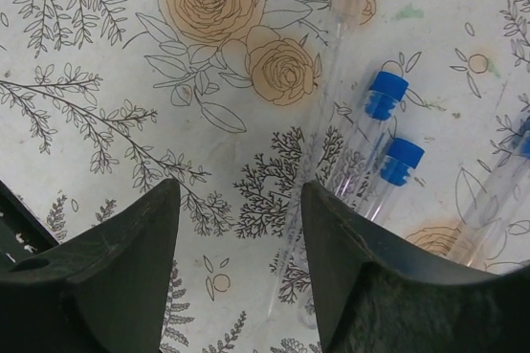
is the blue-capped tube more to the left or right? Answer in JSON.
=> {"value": "right"}
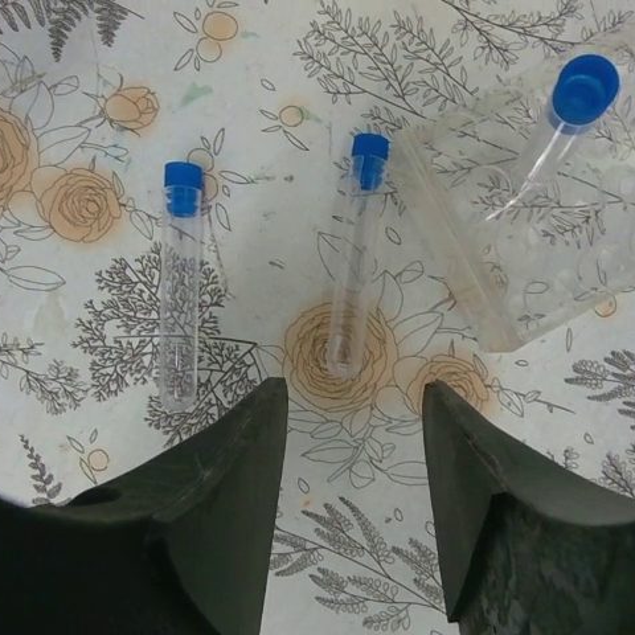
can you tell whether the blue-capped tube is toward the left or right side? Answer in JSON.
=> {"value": "left"}
